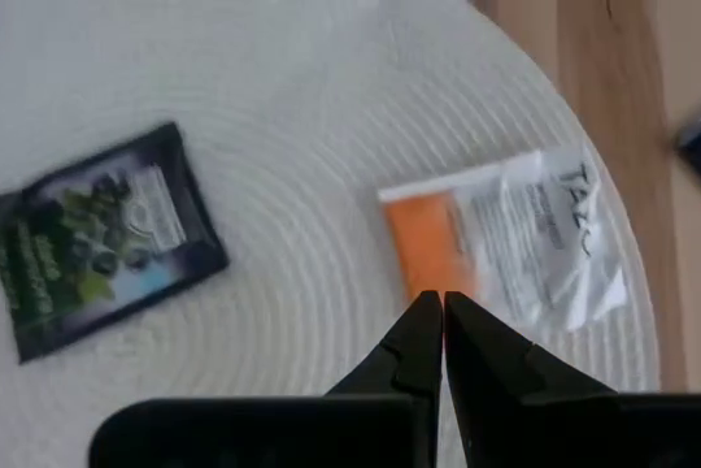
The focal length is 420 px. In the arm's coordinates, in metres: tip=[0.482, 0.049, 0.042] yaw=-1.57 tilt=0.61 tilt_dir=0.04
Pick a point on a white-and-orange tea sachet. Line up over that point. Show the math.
White-and-orange tea sachet: pixel (505, 241)
Going straight down, the gripper lands at: (440, 316)
Gap right in the picture ≈ 0.024 m
Gap up in the picture ≈ 0.027 m
Picture right, in the arm's axes = (cos(yaw), sin(yaw)) = (cos(-1.57), sin(-1.57)) = (0.001, -1.000)
Picture up, in the arm's axes = (-sin(yaw), cos(yaw)) = (1.000, 0.001)
Move = gap right × picture right + gap up × picture up = 0.024 × (0.001, -1.000) + 0.027 × (1.000, 0.001) = (0.027, -0.024) m
Target = tip + move = (0.482, 0.049) + (0.027, -0.024) = (0.509, 0.025) m
Distance to move = √(0.027² + (-0.024)²) = 0.036 m
Lined up before moving (within 0.02 m)? 0.036 ≥ 0.02, so no
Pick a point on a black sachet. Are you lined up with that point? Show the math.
Black sachet: pixel (96, 254)
Going straight down, the gripper lands at: (440, 316)
Gap right in the picture ≈ -0.122 m
Gap up in the picture ≈ 0.020 m
Picture right, in the arm's axes = (cos(yaw), sin(yaw)) = (cos(-1.57), sin(-1.57)) = (0.001, -1.000)
Picture up, in the arm's axes = (-sin(yaw), cos(yaw)) = (1.000, 0.001)
Move = gap right × picture right + gap up × picture up = -0.122 × (0.001, -1.000) + 0.020 × (1.000, 0.001) = (0.020, 0.122) m
Target = tip + move = (0.482, 0.049) + (0.020, 0.122) = (0.502, 0.171) m
Distance to move = √(0.020² + 0.122²) = 0.124 m
Lined up (within 0.02 m)? 0.124 ≥ 0.02, so no
